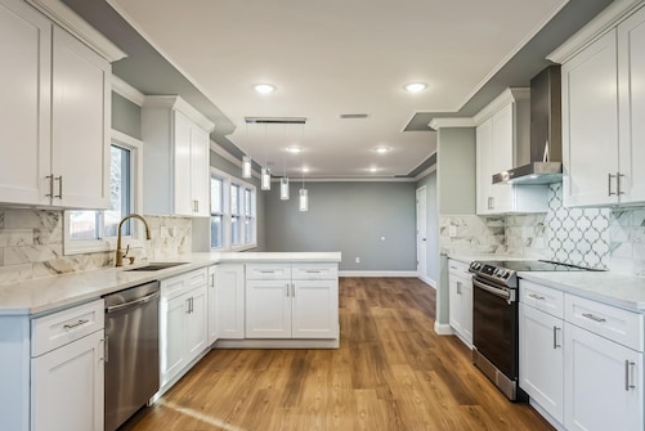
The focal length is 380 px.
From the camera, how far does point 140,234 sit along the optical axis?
3510 millimetres

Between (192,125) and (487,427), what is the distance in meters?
3.61

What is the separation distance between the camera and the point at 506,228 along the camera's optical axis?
419 centimetres

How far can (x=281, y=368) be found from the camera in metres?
3.28

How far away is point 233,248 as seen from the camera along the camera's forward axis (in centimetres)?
651

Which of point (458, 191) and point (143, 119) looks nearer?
point (143, 119)

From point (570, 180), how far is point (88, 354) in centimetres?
305

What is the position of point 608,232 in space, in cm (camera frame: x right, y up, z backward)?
(199, -12, -260)

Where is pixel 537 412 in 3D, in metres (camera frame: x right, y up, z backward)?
(1.41, -1.29, -2.43)

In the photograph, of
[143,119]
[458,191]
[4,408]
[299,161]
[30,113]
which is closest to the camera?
[4,408]

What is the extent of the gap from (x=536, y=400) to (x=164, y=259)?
3272 mm

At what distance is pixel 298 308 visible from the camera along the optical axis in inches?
147

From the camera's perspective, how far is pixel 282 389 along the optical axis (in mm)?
2873

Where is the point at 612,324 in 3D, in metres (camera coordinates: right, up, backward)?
(1.35, -0.51, -1.72)

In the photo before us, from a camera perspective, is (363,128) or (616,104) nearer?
(616,104)

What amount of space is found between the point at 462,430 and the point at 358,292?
4.70 meters

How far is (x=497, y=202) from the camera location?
3.70 metres

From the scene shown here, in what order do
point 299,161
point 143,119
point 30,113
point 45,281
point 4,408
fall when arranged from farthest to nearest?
point 299,161 > point 143,119 > point 45,281 > point 30,113 > point 4,408

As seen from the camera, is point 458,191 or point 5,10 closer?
point 5,10

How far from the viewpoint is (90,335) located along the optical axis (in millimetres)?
1949

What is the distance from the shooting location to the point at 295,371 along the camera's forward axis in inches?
127

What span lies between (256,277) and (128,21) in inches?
91.1

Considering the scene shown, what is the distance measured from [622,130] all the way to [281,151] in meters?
4.61
